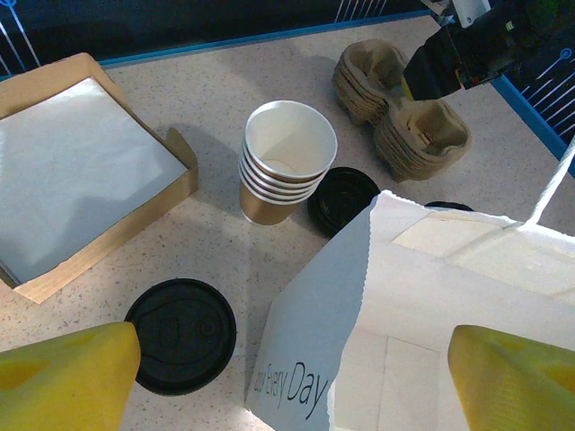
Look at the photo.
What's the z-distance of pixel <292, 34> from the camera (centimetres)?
61.2 cm.
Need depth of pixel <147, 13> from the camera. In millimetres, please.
481 mm.
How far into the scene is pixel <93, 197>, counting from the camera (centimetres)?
38.4 cm.
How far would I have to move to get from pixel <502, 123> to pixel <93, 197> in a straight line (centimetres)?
67.2 cm.
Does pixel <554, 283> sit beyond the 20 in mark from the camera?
Nope.
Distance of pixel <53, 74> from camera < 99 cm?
Yep.
